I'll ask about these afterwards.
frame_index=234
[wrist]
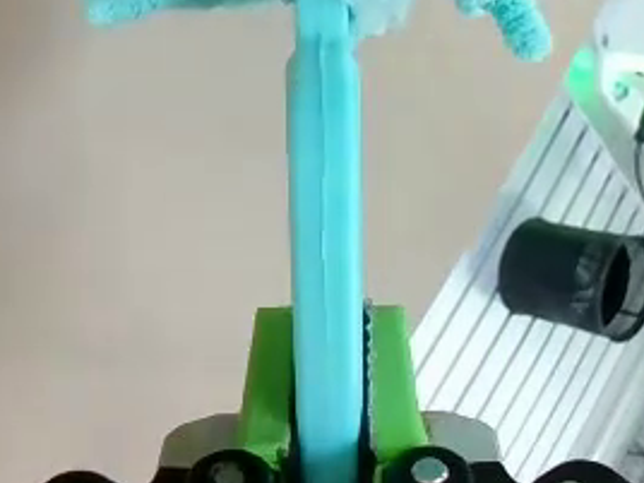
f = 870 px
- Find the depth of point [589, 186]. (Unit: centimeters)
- It's about 72.0 centimeters away.
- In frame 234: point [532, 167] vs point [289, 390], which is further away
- Looks like point [532, 167].
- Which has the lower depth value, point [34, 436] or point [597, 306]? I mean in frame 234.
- Point [34, 436], I think.
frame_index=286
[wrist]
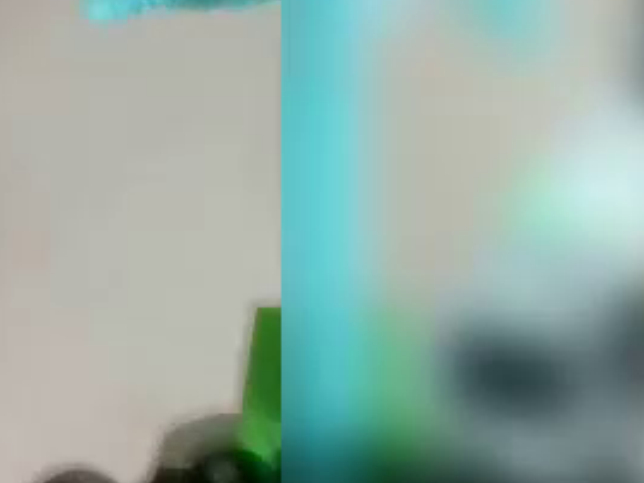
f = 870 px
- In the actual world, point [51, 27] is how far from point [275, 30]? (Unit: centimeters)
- approx 12.0 centimeters
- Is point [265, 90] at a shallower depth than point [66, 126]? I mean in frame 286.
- No.
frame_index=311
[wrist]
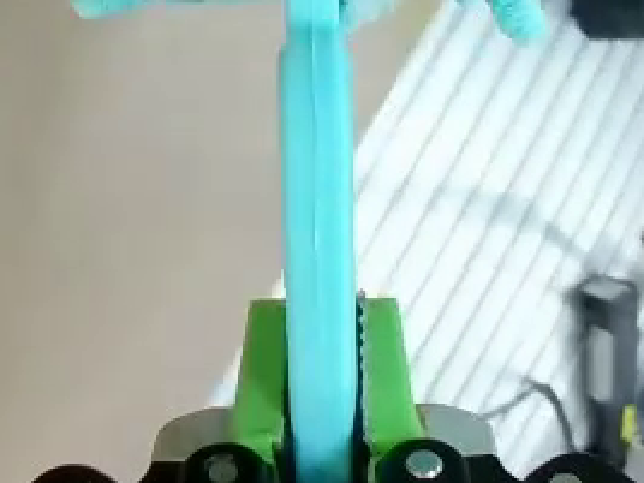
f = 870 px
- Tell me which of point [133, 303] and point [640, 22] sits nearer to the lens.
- That's point [133, 303].
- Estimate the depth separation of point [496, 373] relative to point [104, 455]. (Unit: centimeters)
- It's 31.1 centimeters deeper.
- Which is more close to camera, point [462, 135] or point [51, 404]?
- Point [51, 404] is in front.
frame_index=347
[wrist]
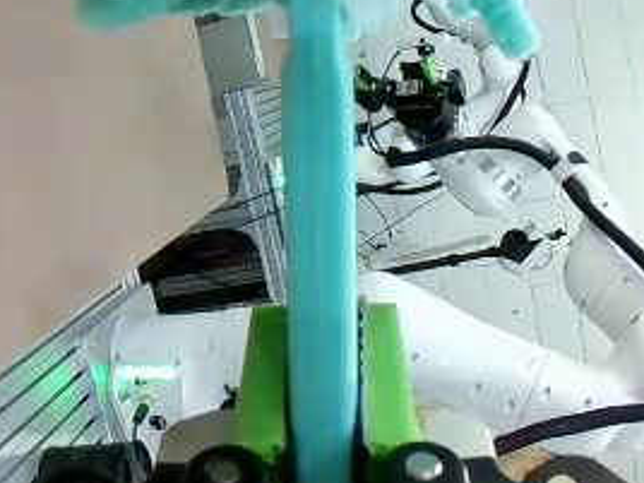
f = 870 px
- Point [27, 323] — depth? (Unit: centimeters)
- Point [27, 323] sits about 62.8 centimeters away.
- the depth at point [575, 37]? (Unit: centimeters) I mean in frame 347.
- About 349.2 centimeters from the camera.
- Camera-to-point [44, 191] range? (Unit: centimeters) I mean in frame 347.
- Roughly 68.6 centimeters.
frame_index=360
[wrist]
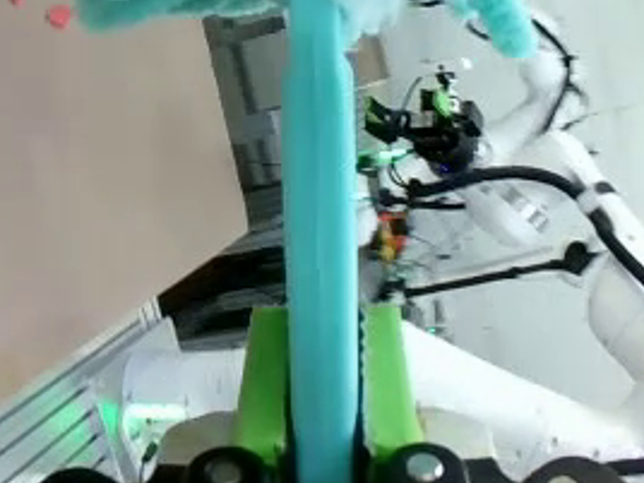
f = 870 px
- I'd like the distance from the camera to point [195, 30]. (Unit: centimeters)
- 115.6 centimeters from the camera.
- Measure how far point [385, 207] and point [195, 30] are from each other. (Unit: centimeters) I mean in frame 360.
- Best guess: 108.1 centimeters.
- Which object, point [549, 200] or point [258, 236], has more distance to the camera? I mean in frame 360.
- Probably point [258, 236].
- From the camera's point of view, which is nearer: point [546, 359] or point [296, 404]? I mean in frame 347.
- point [296, 404]
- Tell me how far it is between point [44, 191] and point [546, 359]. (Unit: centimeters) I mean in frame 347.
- 58.7 centimeters or so.
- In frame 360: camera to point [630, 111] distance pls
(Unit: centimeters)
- About 345.3 centimeters from the camera.
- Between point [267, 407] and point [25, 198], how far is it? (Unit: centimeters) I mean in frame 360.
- approx 65.1 centimeters
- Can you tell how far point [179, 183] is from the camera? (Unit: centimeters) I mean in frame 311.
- Roughly 36.2 centimeters from the viewpoint.
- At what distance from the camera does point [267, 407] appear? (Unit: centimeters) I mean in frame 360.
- 12.1 centimeters, roughly.
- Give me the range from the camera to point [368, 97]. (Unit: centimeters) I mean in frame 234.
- Roughly 39.2 centimeters from the viewpoint.
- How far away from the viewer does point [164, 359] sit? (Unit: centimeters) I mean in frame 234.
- Somewhere near 35.0 centimeters.
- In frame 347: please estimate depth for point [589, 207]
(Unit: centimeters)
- Its depth is about 111.2 centimeters.
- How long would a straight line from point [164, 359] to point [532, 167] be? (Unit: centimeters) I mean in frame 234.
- ~43.1 centimeters
